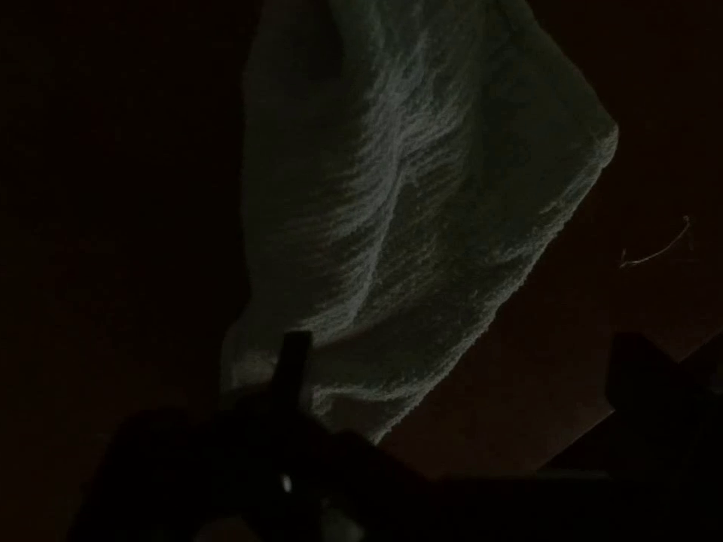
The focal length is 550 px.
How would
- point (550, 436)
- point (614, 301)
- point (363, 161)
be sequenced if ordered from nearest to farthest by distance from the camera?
1. point (363, 161)
2. point (614, 301)
3. point (550, 436)

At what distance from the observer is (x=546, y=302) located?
338 millimetres

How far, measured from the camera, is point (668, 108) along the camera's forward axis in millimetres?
302

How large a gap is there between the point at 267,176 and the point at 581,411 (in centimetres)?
29.2

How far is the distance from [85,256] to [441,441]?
0.243 m

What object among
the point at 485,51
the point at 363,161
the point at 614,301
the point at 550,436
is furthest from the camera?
the point at 550,436

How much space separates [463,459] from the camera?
37.7 cm

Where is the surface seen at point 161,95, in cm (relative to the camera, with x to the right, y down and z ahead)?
(-8.2, -7.2, 22.7)

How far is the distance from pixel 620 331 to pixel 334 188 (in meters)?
0.247

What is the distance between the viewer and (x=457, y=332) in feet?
0.913

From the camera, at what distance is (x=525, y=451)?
15.48 inches

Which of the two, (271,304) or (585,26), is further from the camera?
(585,26)

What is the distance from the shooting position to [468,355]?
337 mm

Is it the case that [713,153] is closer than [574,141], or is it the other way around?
[574,141]

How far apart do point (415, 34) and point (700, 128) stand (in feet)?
0.660

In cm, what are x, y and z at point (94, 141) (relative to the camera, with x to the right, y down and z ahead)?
(-11.0, -5.3, 22.7)

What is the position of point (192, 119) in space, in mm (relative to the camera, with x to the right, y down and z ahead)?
(-72, -64, 234)

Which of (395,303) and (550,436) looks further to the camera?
(550,436)

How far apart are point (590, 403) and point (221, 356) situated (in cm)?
26.6

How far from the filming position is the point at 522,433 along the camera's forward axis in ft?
1.260

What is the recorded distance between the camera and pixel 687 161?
1.055ft

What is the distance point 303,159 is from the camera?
8.55 inches
